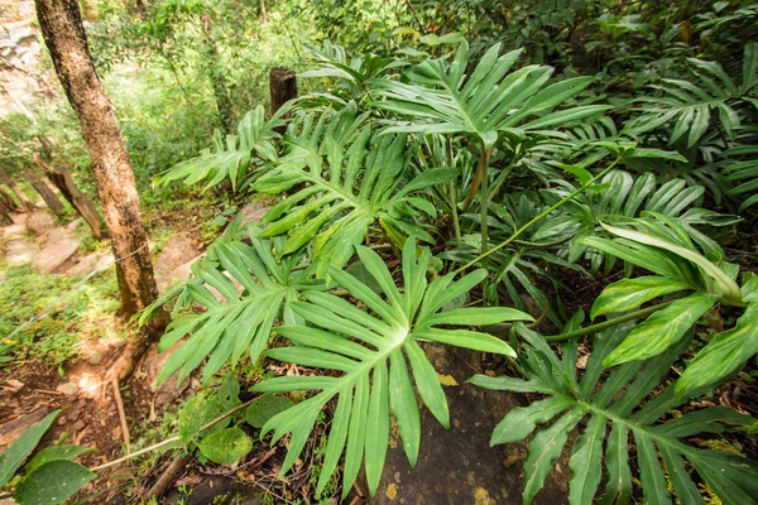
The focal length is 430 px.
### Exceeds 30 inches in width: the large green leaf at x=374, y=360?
nope

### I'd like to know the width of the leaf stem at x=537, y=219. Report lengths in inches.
0.5 inches, roughly.

